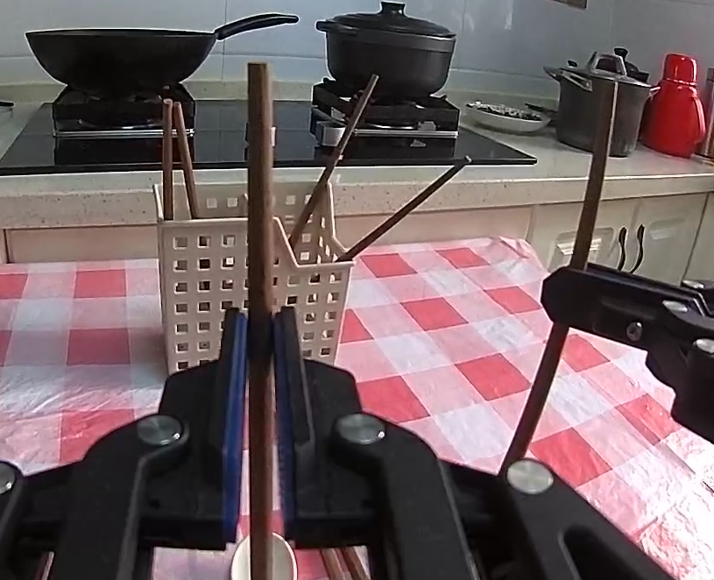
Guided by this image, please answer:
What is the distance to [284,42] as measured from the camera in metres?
1.090

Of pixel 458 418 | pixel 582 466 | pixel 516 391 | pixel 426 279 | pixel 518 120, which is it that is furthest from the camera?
pixel 518 120

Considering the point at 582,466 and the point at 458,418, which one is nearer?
the point at 582,466

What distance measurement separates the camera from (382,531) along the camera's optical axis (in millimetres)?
70

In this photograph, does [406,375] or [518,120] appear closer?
[406,375]

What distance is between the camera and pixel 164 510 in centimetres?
7.1

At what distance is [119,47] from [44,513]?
0.705 metres

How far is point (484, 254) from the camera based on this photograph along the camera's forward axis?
73.1 cm

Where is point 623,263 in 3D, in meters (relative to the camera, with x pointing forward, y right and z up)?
(0.975, 0.526, 0.031)

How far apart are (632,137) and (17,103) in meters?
1.267

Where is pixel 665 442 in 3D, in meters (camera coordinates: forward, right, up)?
(0.415, 0.277, -0.146)

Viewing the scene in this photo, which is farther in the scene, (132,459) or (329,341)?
(329,341)

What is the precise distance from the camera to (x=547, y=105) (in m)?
1.381

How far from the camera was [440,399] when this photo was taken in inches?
17.86

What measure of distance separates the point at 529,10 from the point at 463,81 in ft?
0.997

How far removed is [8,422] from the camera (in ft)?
1.107

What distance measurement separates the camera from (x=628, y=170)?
0.908m

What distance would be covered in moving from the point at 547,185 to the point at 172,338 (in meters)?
0.608

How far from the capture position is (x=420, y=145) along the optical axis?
2.779 feet

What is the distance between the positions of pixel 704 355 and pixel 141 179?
0.582 metres

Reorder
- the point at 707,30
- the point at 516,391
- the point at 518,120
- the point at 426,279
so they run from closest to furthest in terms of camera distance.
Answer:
1. the point at 516,391
2. the point at 426,279
3. the point at 518,120
4. the point at 707,30

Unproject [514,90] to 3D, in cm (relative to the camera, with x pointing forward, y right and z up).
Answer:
(140.6, 46.0, 53.5)

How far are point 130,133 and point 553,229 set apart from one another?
68.5 cm
